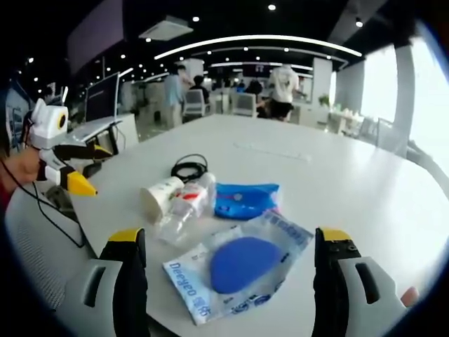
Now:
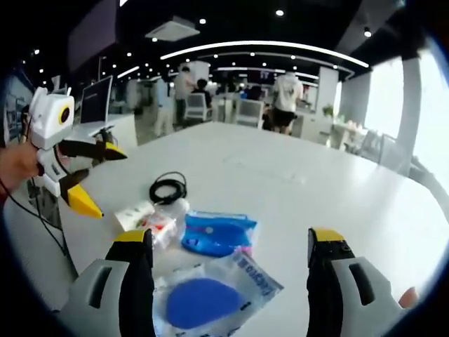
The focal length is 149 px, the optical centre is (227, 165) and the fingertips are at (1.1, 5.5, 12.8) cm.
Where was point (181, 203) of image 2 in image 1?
[208, 176]
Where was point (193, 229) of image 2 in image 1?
[223, 197]
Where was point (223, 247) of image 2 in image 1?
[253, 209]
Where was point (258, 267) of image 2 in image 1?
[288, 221]
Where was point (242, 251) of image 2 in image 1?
[271, 211]
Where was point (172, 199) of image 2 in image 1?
[196, 176]
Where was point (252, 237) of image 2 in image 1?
[276, 198]
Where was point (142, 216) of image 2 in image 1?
[174, 189]
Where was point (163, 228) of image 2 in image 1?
[197, 196]
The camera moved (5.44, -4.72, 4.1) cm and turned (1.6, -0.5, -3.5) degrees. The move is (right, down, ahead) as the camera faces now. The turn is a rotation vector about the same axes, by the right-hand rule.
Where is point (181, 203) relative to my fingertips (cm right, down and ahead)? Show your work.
Match in image 1: (208, 176)
Lens distortion: too large to triangulate
Estimated depth: about 29.1 cm
Right of the camera: about -9.5 cm
Down from the camera: about 7.9 cm
From the fingertips = (right, down, depth) - fingertips = (-9.5, 7.9, 29.1) - (1.1, 5.5, 12.8) = (-10.6, 2.4, 16.3) cm
Between the fingers? no
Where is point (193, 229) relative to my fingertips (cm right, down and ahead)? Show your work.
Match in image 1: (223, 197)
Lens distortion: too large to triangulate
Estimated depth: about 25.6 cm
Right of the camera: about -6.4 cm
Down from the camera: about 11.9 cm
From the fingertips = (right, down, depth) - fingertips = (-6.4, 11.9, 25.6) - (1.1, 5.5, 12.8) = (-7.5, 6.4, 12.8) cm
Between the fingers? no
